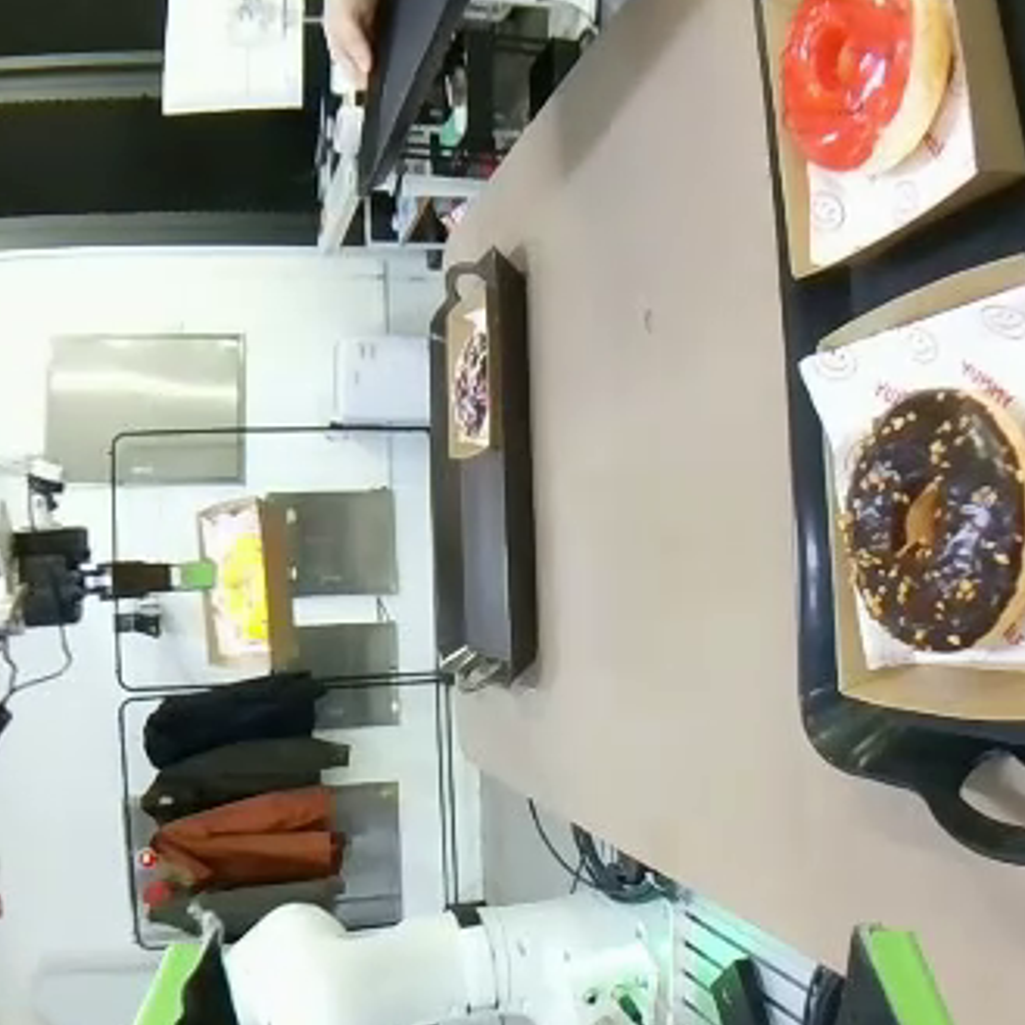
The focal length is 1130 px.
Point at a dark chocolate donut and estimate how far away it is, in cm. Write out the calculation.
Location: (936, 503)
Edges: (936, 390), (936, 649)
Size in the image = 649 − 390 = 259 px
True size ≈ 9.2 cm
Distance from the camera = focal length × true size ÷ size in the image = 1130 × 9.2 ÷ 259 = 40.1 cm
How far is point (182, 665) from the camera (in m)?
4.159
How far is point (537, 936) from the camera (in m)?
1.089
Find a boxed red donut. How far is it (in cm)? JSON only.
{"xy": [889, 60], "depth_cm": 36.6}
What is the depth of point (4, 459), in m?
3.991
